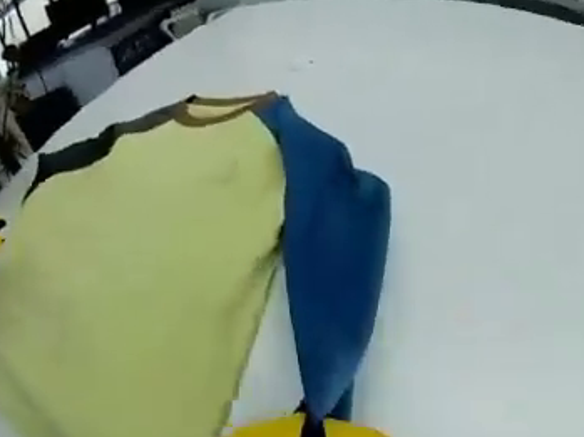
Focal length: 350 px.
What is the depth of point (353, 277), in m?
0.187
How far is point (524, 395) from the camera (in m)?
0.151
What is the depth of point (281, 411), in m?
0.173
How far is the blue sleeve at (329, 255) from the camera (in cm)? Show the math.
True span ≈ 6.3 cm
Edge pixels: (283, 263), (388, 246)
Span in pixels = sqrt((388 - 283)^2 + (263 - 246)^2) = 106 px
Depth = focal length * true span / span in pixels = 350 * 6.3 / 106 = 20.8 cm
